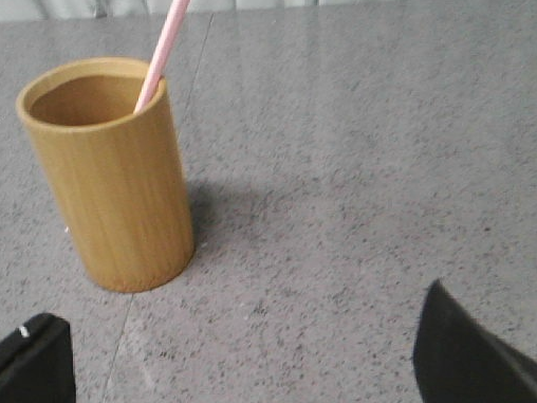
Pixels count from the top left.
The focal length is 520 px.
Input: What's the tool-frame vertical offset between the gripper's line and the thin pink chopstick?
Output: 7.5cm up
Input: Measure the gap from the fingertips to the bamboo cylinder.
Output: ~18.0cm
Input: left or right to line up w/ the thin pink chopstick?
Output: left
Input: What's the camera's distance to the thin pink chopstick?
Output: ~27.4cm
